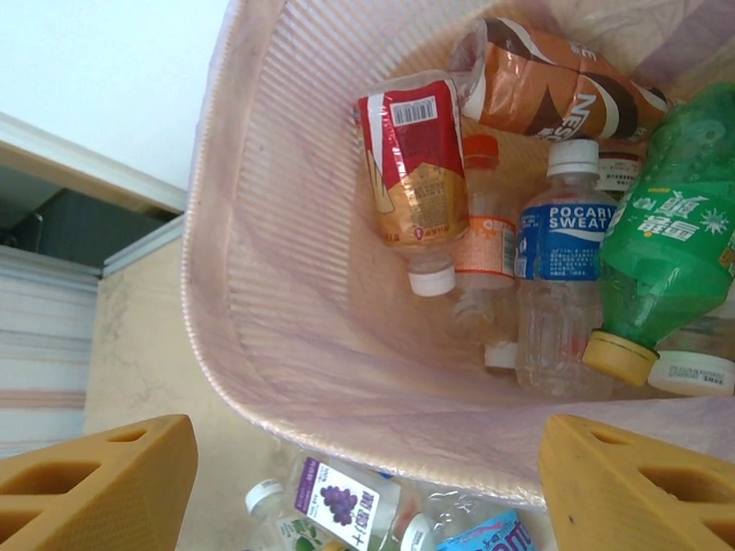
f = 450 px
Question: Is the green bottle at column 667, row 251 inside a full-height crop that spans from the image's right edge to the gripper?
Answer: Yes.

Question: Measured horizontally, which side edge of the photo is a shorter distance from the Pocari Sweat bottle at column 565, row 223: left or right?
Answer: Right.

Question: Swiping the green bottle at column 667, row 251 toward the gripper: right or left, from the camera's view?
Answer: Left.

